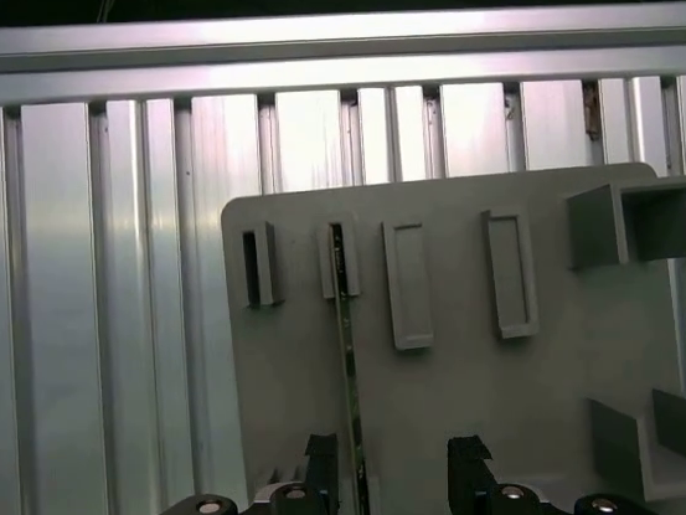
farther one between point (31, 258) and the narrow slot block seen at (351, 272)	point (31, 258)
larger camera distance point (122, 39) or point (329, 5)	point (329, 5)
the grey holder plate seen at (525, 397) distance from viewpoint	9 inches
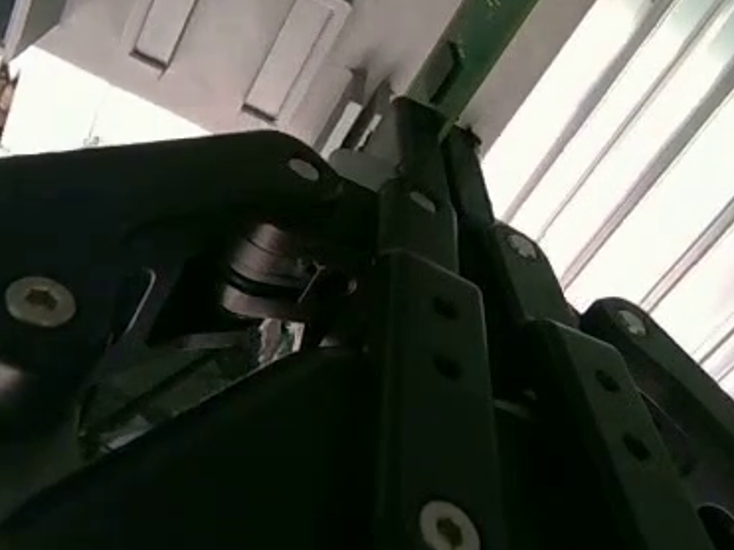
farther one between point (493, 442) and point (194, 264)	point (194, 264)
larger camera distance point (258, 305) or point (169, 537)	point (258, 305)
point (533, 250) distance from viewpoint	5 inches
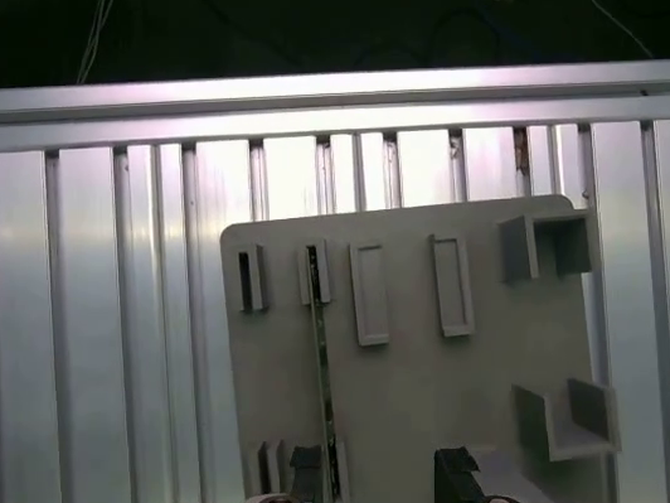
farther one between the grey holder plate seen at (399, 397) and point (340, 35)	point (340, 35)
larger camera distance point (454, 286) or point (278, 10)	point (278, 10)
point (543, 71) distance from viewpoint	12 inches
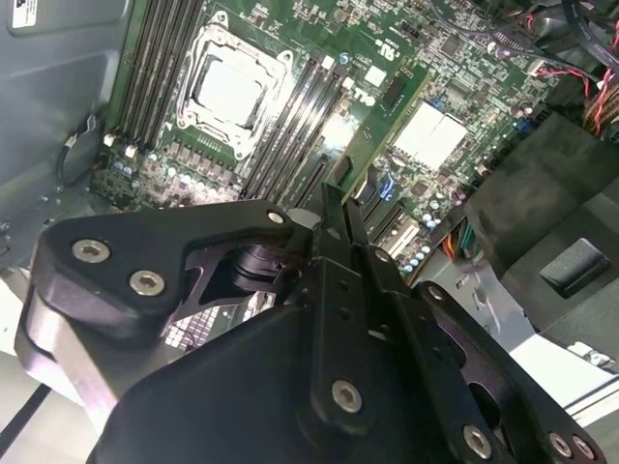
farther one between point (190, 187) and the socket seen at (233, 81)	point (190, 187)
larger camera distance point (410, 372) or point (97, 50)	point (97, 50)
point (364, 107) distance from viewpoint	12 inches
